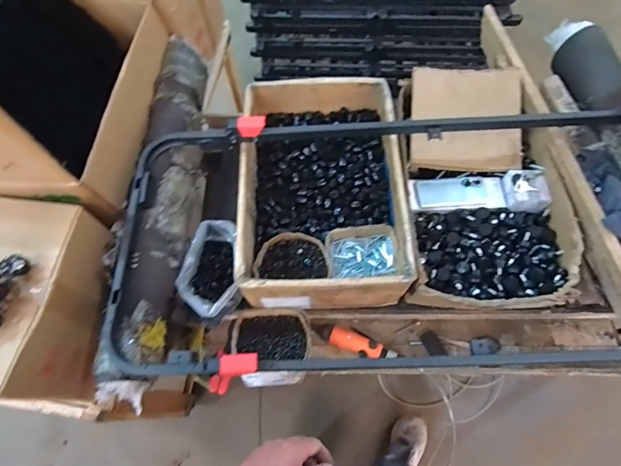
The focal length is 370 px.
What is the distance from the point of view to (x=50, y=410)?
0.80m

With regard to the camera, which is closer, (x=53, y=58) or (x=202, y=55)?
(x=53, y=58)

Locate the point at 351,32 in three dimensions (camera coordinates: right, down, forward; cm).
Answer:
(17.1, -84.4, 153.9)

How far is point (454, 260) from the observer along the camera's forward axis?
80.1cm

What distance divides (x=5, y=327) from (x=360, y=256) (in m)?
0.67

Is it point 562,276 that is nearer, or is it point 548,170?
point 562,276

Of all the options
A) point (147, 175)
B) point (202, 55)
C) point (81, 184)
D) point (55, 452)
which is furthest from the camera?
point (55, 452)

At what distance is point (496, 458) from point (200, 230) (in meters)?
1.46

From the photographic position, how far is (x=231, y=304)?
2.595 feet

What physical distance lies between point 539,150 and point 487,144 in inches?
4.63

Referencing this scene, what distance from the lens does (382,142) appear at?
930 mm

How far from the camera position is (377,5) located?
1.45 meters

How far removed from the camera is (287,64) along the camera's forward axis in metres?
1.73

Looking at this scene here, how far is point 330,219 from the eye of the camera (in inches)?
35.16

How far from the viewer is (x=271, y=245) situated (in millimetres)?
845

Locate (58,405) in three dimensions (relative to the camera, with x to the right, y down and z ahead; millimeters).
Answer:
(-550, 376, 800)

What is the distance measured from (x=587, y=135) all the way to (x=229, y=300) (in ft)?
2.87

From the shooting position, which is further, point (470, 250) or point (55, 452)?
point (55, 452)

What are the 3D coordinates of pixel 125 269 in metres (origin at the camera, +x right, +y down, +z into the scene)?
(-0.345, 0.068, 0.685)

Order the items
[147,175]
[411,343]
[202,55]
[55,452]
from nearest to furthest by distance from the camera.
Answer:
[147,175] < [411,343] < [202,55] < [55,452]

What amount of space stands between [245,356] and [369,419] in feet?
3.18

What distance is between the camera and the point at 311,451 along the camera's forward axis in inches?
20.63

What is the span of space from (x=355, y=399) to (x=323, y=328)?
64.7 centimetres
